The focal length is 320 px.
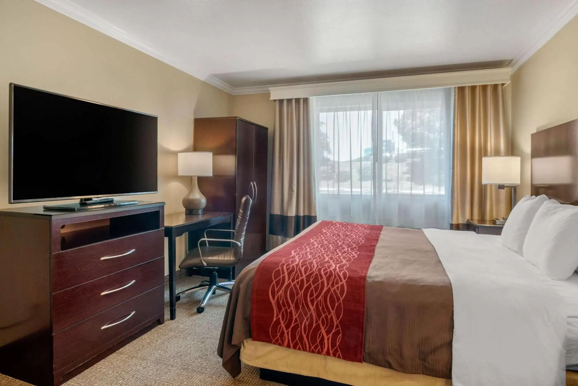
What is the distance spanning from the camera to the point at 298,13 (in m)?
2.55

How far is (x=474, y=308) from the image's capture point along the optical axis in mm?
1490

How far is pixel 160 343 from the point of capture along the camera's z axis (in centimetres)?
230

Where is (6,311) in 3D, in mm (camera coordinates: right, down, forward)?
(-1700, 714, 1911)

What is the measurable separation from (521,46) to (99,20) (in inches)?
155

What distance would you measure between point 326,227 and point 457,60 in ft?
7.92

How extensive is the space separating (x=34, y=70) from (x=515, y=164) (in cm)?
424

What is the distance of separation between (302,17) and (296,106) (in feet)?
6.35

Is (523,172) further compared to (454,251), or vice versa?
(523,172)

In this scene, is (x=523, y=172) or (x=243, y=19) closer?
(x=243, y=19)

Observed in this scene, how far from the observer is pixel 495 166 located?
326cm

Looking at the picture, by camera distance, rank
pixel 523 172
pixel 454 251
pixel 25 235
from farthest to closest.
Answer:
pixel 523 172
pixel 454 251
pixel 25 235

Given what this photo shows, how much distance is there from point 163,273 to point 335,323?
1.55 metres

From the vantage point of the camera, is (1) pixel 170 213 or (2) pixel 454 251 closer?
(2) pixel 454 251

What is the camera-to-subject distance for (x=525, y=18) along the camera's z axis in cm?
262

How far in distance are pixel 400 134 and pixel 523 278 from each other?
2.79 metres

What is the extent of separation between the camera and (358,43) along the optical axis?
10.1 ft

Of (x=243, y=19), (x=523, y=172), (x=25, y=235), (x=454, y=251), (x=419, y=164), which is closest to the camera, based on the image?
(x=25, y=235)

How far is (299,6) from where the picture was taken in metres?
2.44

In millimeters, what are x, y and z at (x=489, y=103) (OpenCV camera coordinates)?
(2408, -1076, 3822)

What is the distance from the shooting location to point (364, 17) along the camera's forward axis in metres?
2.59

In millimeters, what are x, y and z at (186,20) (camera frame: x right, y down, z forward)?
(-859, -1451, 2674)

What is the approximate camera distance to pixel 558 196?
2570 mm
